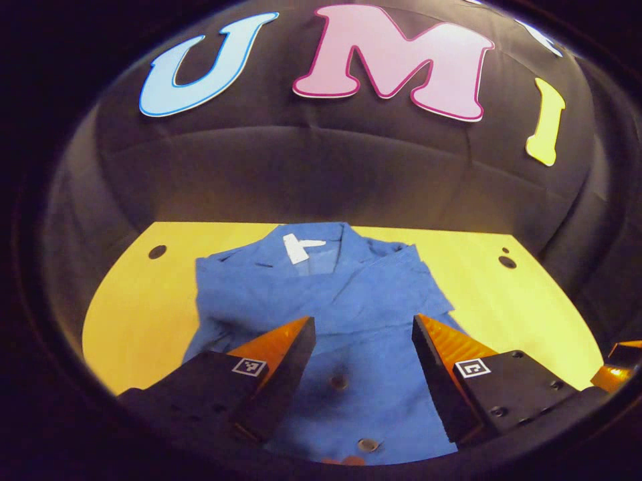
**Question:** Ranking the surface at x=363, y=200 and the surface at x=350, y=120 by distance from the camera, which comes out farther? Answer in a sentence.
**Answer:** The surface at x=363, y=200 is further away.

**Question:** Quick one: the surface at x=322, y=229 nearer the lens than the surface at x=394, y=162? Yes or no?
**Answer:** No

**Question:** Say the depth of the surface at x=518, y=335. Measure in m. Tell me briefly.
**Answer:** 0.206 meters.

